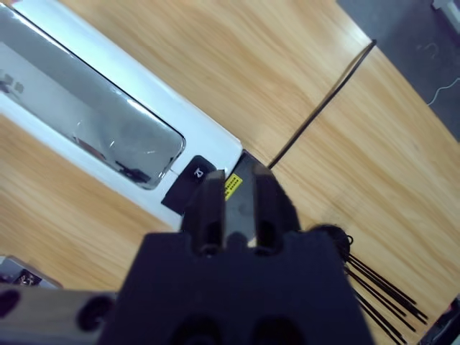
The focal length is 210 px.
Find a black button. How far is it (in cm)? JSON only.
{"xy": [180, 194], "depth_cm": 16.3}
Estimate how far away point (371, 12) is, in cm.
108.7
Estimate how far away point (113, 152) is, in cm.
15.2
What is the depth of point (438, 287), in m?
0.50
